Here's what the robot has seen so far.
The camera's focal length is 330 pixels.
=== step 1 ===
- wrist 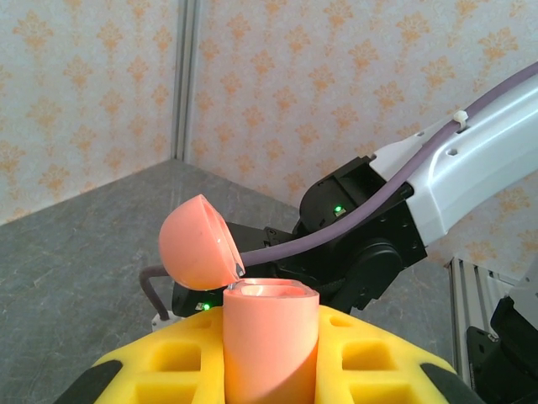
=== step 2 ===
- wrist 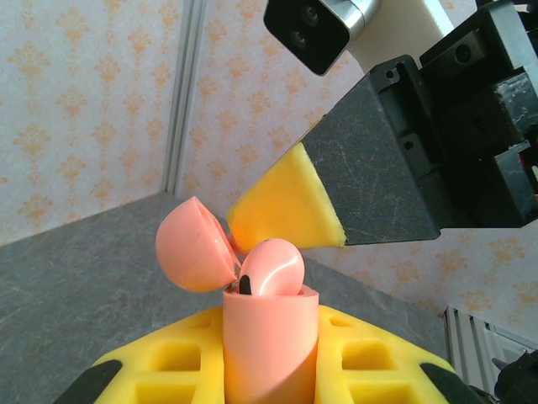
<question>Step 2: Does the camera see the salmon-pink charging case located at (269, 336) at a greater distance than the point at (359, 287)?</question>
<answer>no</answer>
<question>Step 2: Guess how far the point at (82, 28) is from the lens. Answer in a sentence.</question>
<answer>The point at (82, 28) is at a depth of 549 mm.</answer>
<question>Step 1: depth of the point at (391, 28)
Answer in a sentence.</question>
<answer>The point at (391, 28) has a depth from the camera of 610 mm.</answer>
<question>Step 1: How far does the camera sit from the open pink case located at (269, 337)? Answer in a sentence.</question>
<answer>The range from the camera to the open pink case located at (269, 337) is 63 mm.</answer>
